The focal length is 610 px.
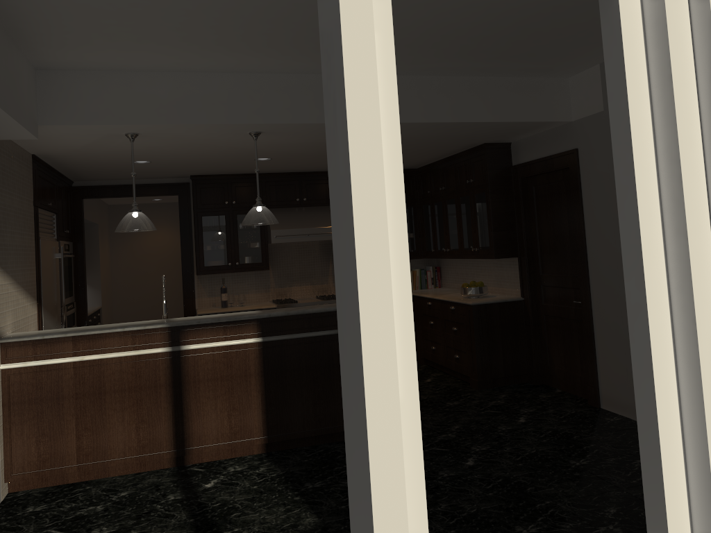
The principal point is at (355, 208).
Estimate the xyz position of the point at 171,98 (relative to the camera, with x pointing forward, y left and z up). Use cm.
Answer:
(468, 140, 84)

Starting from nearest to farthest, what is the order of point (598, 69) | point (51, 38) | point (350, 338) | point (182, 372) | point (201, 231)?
point (350, 338), point (51, 38), point (182, 372), point (598, 69), point (201, 231)

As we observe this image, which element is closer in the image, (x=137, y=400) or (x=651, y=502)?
(x=651, y=502)

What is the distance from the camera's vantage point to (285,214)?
25.8 feet

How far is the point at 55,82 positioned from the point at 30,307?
6.53 feet

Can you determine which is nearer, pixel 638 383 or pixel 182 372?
pixel 638 383

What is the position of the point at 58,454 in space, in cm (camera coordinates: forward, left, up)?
(437, 211, -176)

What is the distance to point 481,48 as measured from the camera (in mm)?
4607

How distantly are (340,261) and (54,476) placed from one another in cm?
428

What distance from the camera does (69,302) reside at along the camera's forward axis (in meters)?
6.97

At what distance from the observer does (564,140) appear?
578cm

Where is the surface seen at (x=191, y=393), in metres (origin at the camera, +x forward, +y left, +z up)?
(4.64, 1.24, -1.40)

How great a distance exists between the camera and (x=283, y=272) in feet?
26.9

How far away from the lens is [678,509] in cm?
131

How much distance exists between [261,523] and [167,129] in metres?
2.92

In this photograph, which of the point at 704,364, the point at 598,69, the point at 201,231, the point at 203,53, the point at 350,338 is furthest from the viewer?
the point at 201,231

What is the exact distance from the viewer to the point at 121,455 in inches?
176

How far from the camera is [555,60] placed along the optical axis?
199 inches

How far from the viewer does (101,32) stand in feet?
12.4

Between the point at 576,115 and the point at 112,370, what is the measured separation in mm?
4446

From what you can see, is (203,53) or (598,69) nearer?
(203,53)

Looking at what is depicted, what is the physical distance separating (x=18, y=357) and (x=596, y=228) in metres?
4.71

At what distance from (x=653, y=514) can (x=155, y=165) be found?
6152mm
